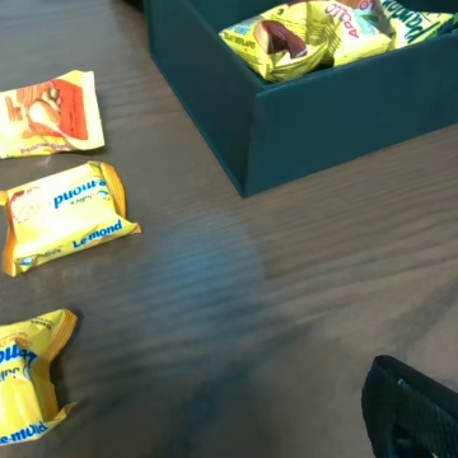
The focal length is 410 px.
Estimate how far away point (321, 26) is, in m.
0.299
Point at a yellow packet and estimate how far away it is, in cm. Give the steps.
Location: (64, 209)
Endpoints: (7, 232), (124, 191)
Span in pixels = √((124 - 7)² + (232 - 191)²) = 124 px
Actual span ≈ 7.2 cm
Depth = focal length · actual span / span in pixels = 410 · 7.2 / 124 = 23.8 cm
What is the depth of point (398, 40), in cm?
28.9
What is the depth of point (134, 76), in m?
0.348
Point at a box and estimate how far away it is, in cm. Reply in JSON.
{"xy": [285, 129], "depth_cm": 22.4}
